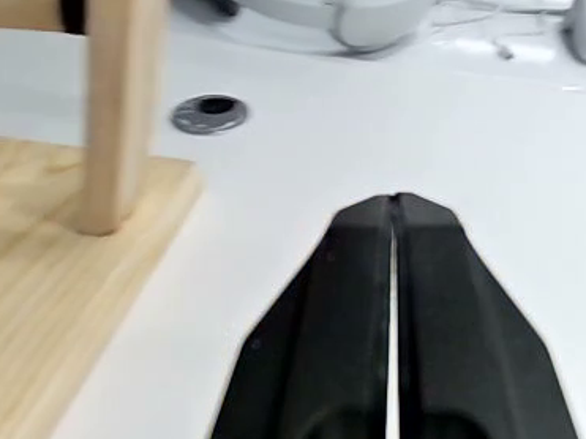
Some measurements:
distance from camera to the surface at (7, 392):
21.1 cm
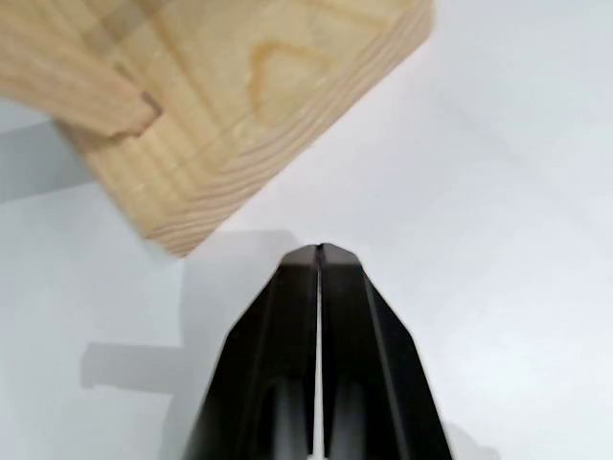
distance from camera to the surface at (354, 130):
13.5 cm
